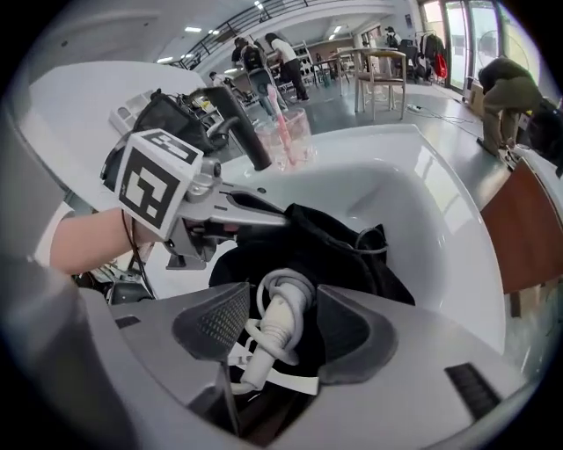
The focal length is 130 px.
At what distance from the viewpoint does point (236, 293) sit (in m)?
0.08

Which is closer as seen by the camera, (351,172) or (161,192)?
(161,192)

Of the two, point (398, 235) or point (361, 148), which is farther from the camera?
point (361, 148)

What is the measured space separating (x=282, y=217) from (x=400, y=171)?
185 millimetres

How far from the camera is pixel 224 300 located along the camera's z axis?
0.07 m

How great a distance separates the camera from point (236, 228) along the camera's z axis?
12.4 cm

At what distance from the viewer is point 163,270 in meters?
0.26

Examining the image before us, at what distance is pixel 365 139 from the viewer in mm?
205

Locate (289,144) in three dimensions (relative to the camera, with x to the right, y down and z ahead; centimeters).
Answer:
(1.0, -11.8, 19.1)

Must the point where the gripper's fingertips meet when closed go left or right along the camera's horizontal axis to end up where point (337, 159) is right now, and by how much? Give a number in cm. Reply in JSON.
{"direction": "right", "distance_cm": 9.8}

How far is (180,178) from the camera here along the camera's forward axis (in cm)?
7.6

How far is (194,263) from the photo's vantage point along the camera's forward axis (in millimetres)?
148

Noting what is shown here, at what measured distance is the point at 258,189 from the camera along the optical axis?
0.28 m

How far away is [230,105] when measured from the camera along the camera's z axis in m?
0.17

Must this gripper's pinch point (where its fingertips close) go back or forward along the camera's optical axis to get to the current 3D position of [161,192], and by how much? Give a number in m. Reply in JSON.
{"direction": "back", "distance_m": 0.031}

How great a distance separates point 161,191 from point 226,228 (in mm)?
65

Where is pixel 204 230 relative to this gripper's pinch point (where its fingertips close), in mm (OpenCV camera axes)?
(-69, -43, 11)

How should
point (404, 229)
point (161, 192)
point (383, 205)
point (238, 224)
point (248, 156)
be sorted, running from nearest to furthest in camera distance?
point (161, 192) < point (238, 224) < point (404, 229) < point (383, 205) < point (248, 156)

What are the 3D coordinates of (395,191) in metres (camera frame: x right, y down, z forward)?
(0.169, -0.044, 0.164)

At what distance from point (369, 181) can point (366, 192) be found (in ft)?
0.07

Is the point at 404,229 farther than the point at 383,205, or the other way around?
the point at 383,205

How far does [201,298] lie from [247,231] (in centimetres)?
7.7

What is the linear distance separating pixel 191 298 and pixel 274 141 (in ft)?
0.73

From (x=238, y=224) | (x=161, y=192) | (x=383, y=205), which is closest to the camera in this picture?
(x=161, y=192)

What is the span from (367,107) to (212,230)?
79.58 inches

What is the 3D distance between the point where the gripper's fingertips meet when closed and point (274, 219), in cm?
6.7

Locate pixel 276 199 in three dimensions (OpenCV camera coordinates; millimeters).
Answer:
(-15, -45, 288)
